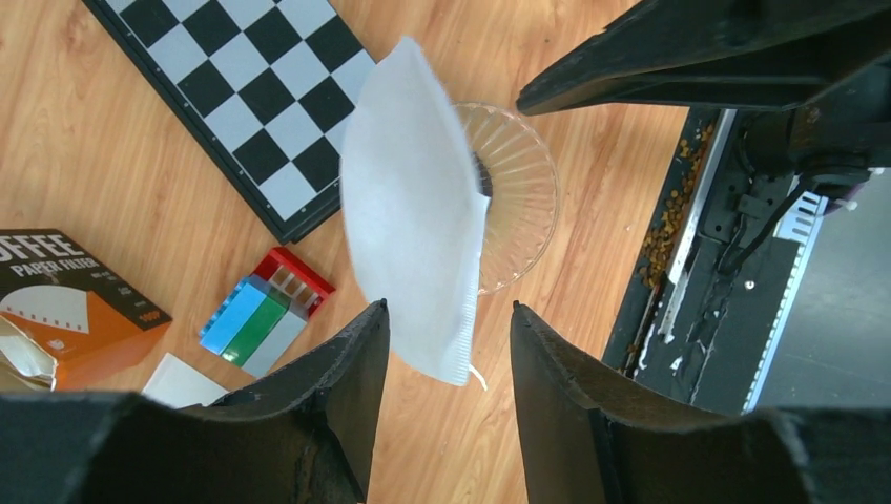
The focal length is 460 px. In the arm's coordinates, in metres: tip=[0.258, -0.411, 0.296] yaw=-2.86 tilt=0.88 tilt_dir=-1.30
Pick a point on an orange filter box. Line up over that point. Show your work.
Orange filter box: at (84, 326)
Going straight down, the gripper lands at: (448, 300)
Error right in the picture ~ -0.267 m
Error up in the picture ~ -0.041 m
Picture right, in the arm's axes = (cos(yaw), sin(yaw)) = (cos(-2.86), sin(-2.86)) = (-0.961, -0.278)
Picture up, in the arm's axes = (-sin(yaw), cos(yaw)) = (0.278, -0.961)
Move = error right * picture right + error up * picture up = -0.267 * (-0.961, -0.278) + (-0.041) * (0.278, -0.961) = (0.245, 0.114) m
Goal = tip + move = (0.258, -0.411) + (0.245, 0.114) = (0.503, -0.297) m
Length of the move = sqrt(0.245**2 + 0.114**2) = 0.270 m
Lined up to begin with (within 0.02 m)? 0.270 >= 0.02, so no
